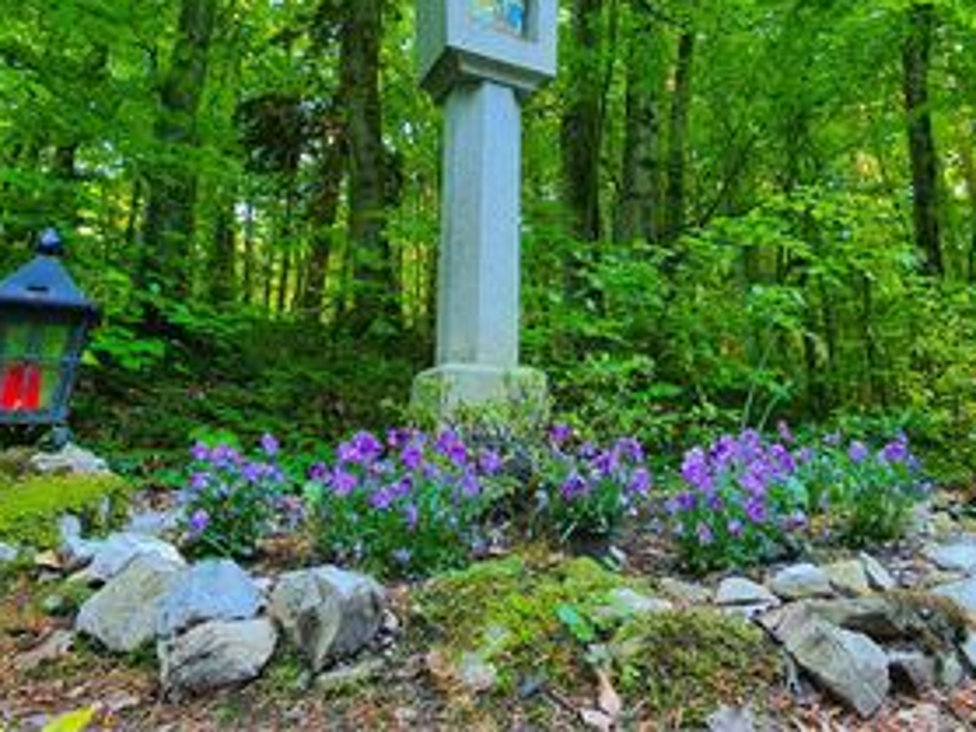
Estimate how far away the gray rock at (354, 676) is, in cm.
202.1
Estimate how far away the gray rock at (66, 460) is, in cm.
340.6
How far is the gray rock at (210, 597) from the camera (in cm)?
218.2
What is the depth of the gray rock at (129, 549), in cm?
259.3
